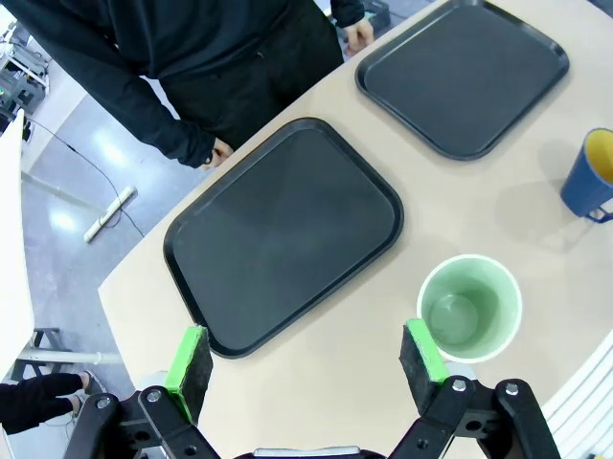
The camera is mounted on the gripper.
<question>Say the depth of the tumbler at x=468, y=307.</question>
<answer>Its depth is about 39.1 cm.</answer>
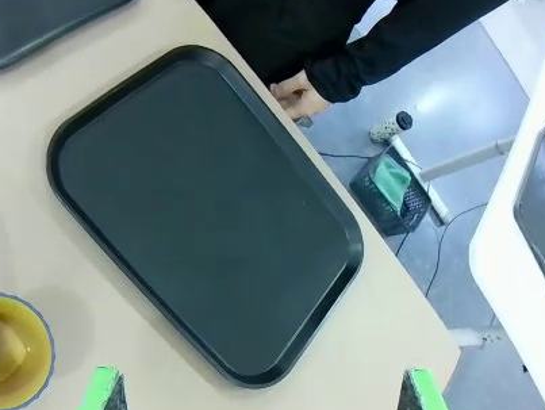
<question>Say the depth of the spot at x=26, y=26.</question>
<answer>Its depth is about 45.0 cm.</answer>
